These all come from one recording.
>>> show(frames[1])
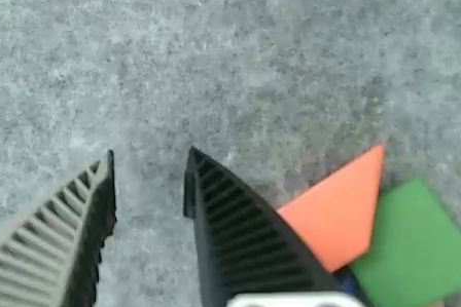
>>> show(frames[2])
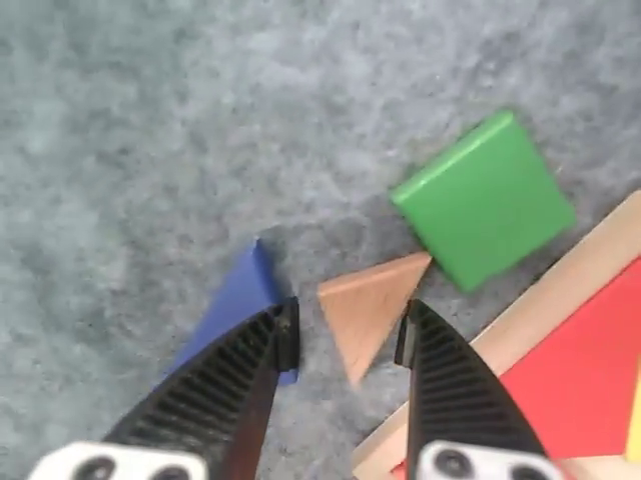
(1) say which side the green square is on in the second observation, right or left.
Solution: Right
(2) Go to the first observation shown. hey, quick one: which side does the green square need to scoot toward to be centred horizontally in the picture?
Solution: Left
